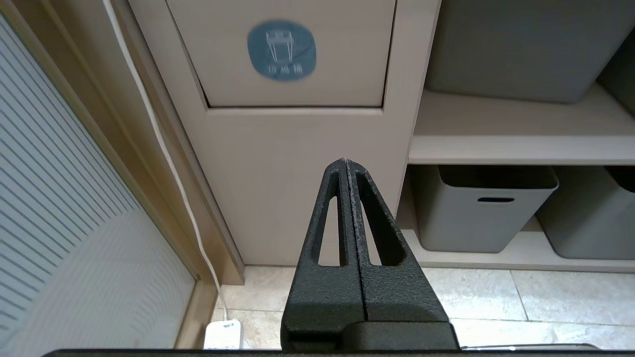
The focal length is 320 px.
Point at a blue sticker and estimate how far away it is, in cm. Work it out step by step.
Location: (281, 43)
Edge pixels: (248, 51), (315, 51)
Apparent size = 315 - 248 = 67 px
True size ≈ 9.9 cm
Distance = focal length × true size / apparent size = 320 × 9.9 / 67 = 47.3 cm
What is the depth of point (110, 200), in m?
0.521
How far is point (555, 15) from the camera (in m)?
0.582
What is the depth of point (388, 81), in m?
0.493
